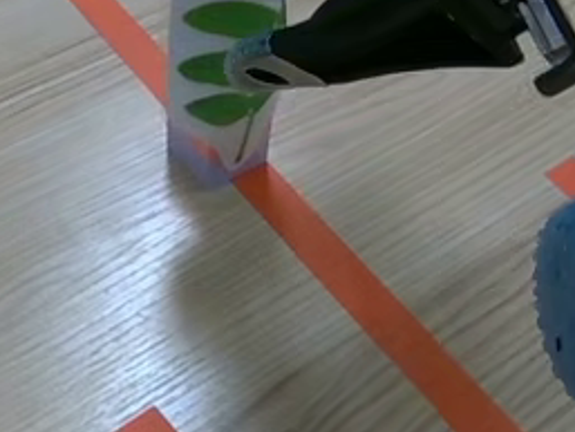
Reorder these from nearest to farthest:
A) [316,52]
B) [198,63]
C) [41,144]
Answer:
[316,52], [198,63], [41,144]

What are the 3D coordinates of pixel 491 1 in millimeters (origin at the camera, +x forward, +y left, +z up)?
(242, -53, 57)

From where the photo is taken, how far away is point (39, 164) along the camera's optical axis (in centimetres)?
37.7

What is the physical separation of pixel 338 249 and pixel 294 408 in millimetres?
72

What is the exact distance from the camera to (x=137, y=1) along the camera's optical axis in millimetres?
443

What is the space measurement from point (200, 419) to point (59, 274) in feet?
0.273

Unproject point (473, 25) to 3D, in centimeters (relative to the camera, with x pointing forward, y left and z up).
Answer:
(24.5, -4.9, 5.1)

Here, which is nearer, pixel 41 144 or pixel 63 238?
pixel 63 238

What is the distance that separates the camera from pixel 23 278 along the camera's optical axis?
34.3cm

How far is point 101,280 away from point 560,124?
21.8 centimetres

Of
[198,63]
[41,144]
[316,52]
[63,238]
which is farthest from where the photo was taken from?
[41,144]

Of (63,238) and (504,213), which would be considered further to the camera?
(504,213)

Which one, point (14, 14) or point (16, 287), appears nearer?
point (16, 287)

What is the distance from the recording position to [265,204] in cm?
37.5

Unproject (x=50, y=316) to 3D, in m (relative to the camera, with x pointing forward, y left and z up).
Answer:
(0.334, 0.092, -0.039)

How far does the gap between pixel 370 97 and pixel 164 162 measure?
10.2 centimetres

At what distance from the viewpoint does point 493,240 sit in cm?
37.5

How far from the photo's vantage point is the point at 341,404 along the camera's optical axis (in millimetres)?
326

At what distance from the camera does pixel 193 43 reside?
312 millimetres

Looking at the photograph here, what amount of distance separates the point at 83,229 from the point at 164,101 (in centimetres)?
7.9

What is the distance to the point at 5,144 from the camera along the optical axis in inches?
15.00

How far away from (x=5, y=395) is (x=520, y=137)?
9.77 inches

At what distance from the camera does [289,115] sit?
40.7 cm
